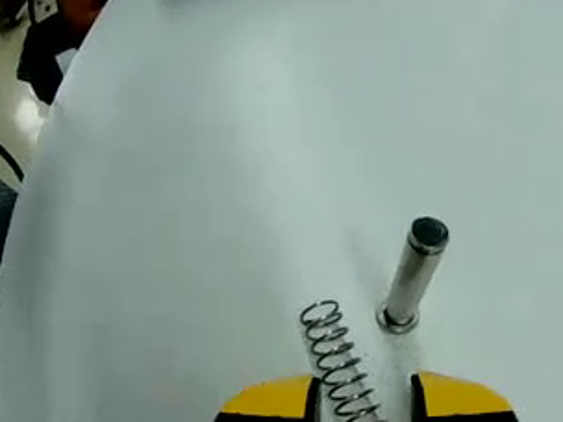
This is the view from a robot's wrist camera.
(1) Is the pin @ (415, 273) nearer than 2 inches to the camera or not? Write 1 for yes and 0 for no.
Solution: 0
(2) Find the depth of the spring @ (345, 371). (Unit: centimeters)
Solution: 13.3 centimeters
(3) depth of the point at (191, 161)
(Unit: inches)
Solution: 8.3 inches
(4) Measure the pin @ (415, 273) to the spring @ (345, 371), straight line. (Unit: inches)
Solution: 2.0 inches
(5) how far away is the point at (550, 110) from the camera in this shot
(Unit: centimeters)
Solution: 22.5 centimeters
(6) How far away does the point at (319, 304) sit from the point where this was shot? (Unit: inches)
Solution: 6.0 inches
